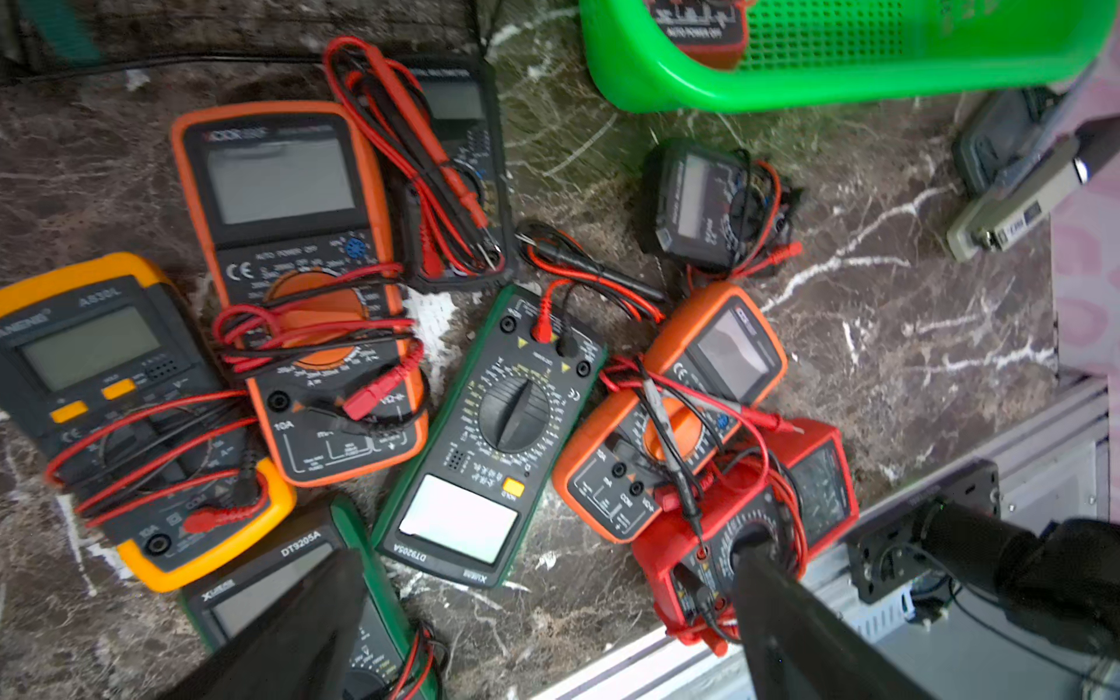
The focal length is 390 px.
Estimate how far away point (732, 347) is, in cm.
25.8
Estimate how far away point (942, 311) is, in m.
0.376
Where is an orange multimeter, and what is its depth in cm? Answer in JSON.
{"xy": [277, 164], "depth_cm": 18.0}
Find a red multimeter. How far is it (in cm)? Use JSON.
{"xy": [741, 504], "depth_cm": 26.0}
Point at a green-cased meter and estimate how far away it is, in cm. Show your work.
Position in the image: (461, 506)
Edge pixels: (439, 413), (550, 472)
Apparent size = √((550 − 439)² + (472 − 413)²) = 126 px
Physical size ≈ 7.7 cm
Depth = focal length × physical size ÷ apparent size = 390 × 7.7 ÷ 126 = 23.8 cm
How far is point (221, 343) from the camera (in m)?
0.185
